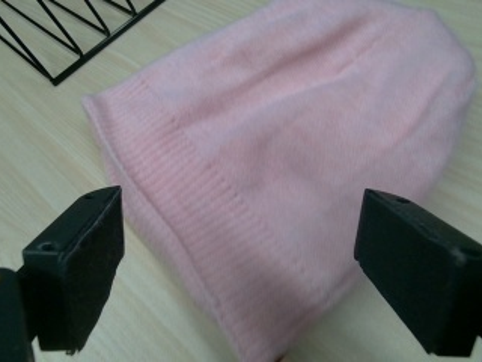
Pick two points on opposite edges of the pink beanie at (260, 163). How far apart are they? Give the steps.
Real span ≈ 21.1 cm
Edge pixels: (153, 251), (438, 18)
Span in the image = sqrt((438 - 153)^2 + (251 - 18)^2) = 368 px
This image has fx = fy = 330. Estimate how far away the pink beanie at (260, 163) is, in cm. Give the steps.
Depth = focal length * real span / span in the image = 330 * 21.1 / 368 = 18.9 cm
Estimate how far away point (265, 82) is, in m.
0.20
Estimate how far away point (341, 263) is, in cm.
14.5
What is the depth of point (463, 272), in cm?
6.2
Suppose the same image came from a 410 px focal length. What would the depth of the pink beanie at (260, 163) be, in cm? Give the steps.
Depth = focal length * real span / span in the image = 410 * 21.1 / 368 = 23.5 cm
